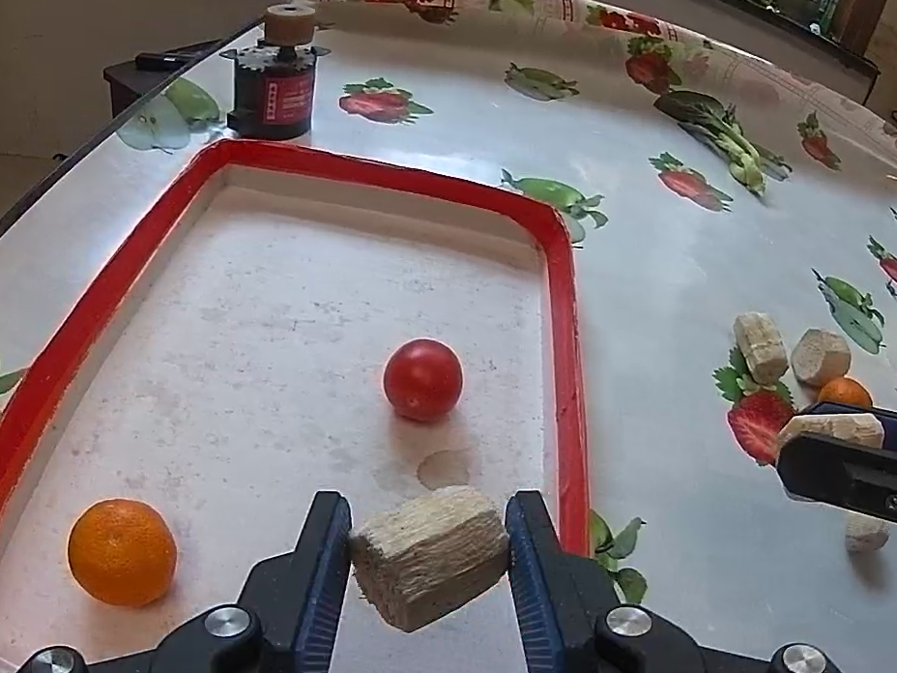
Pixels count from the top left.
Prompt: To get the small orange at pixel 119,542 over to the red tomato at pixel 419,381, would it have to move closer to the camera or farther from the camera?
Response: farther

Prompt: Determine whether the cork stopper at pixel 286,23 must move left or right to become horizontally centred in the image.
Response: right

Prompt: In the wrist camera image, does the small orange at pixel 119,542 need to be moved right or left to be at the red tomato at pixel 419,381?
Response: right

